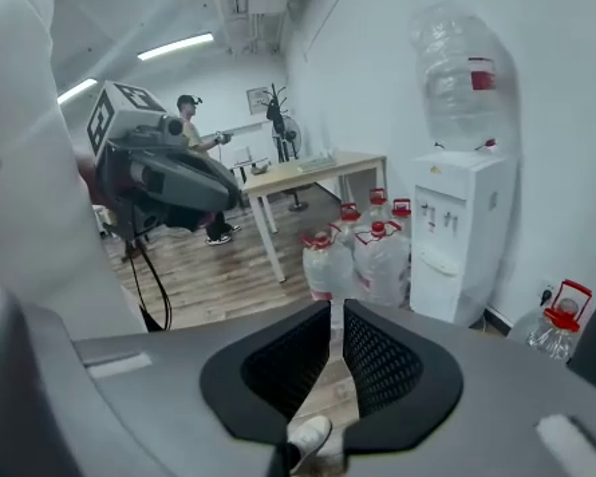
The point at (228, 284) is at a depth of 1.67 m.
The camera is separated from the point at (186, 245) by 2.59 m.
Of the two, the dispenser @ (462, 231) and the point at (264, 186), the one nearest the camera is the dispenser @ (462, 231).
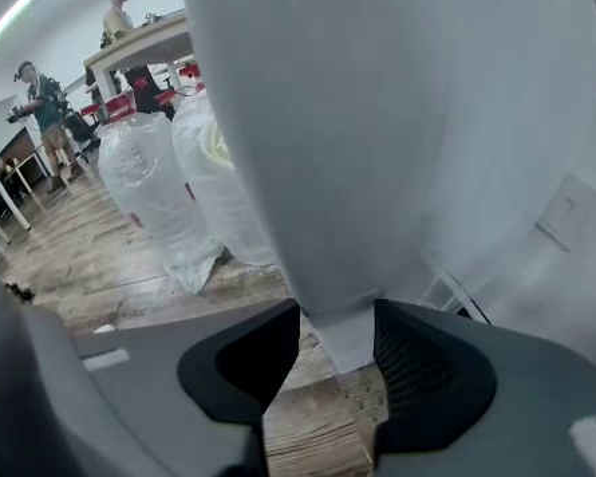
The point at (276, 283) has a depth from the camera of 0.53 m.
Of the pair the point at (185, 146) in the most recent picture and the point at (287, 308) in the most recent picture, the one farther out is the point at (185, 146) in the most recent picture.
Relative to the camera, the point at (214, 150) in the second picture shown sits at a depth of 0.33 m.
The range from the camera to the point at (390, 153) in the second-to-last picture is 1.18 m.
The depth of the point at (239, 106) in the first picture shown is 3.78 m.
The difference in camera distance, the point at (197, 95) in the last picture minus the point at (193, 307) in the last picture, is -0.24 m.
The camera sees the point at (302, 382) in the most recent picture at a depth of 0.37 m.
